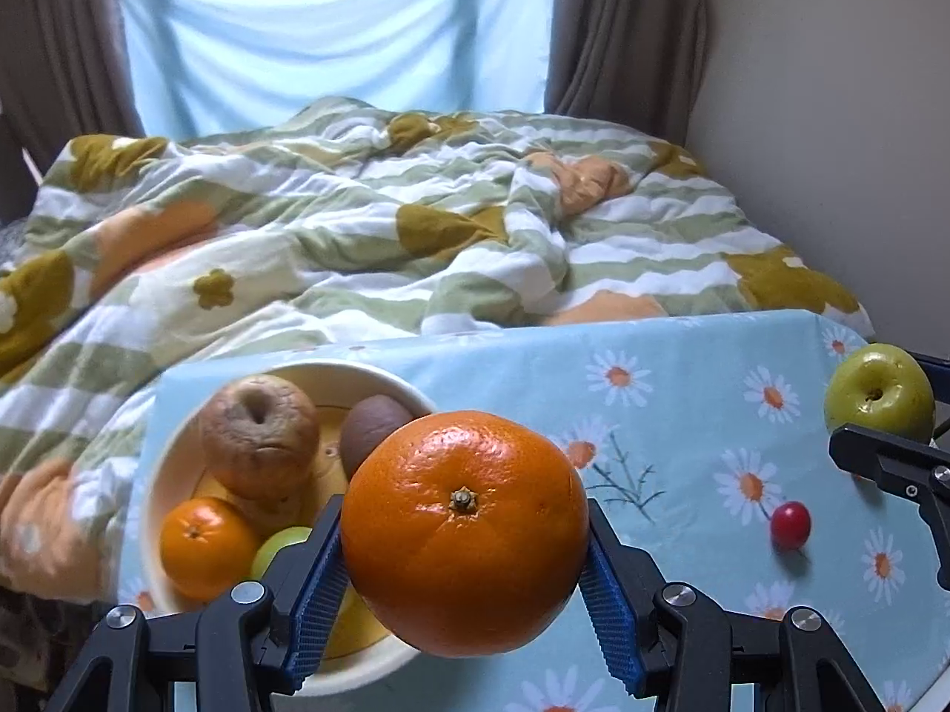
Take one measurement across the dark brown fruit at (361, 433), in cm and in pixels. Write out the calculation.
True span ≈ 4.5 cm
Opposite edges: (339, 454), (396, 401)
Apparent span = √((396 - 339)² + (454 - 401)²) = 78 px
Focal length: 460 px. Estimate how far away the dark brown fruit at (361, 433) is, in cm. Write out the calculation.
Distance from the camera = focal length × true span / apparent span = 460 × 4.5 / 78 = 26.5 cm
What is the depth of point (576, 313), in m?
0.604
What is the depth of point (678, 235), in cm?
77.0
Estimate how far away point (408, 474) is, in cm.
8.9
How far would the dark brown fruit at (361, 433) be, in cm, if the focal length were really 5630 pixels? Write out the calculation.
Distance from the camera = focal length × true span / apparent span = 5630 × 4.5 / 78 = 324.8 cm
